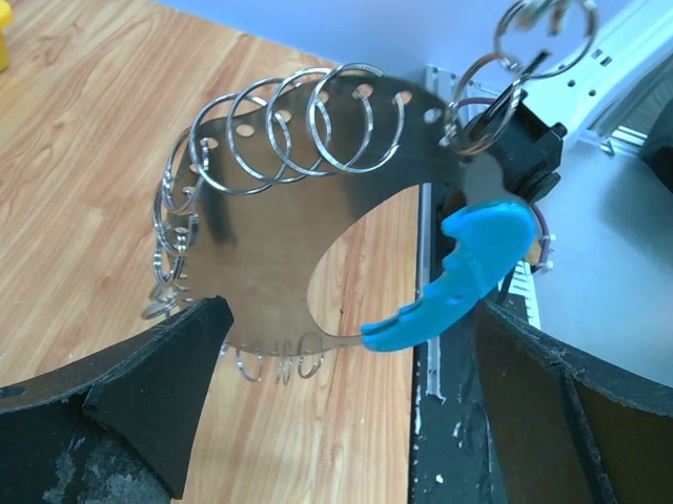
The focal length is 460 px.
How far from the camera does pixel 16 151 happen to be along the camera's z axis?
40.9cm

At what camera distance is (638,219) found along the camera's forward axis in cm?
60.5

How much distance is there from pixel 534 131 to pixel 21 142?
0.455 meters

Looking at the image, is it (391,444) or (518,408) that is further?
(391,444)

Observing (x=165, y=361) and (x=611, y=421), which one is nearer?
(x=611, y=421)

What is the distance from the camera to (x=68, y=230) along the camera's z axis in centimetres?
37.8

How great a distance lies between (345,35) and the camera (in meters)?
0.674

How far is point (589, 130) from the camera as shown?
0.707m

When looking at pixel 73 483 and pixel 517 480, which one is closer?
pixel 73 483

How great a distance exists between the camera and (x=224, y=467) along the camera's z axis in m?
0.306

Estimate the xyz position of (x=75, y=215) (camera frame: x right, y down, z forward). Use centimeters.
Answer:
(-22.0, -3.1, 38.7)

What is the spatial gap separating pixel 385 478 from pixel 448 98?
1.715 ft

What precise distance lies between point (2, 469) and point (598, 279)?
57.0 cm

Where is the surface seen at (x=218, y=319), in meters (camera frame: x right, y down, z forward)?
(-0.038, 0.022, 0.148)

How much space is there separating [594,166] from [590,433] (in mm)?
686

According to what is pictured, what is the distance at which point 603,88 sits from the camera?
363mm

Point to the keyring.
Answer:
(262, 230)

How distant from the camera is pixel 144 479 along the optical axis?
9.7cm
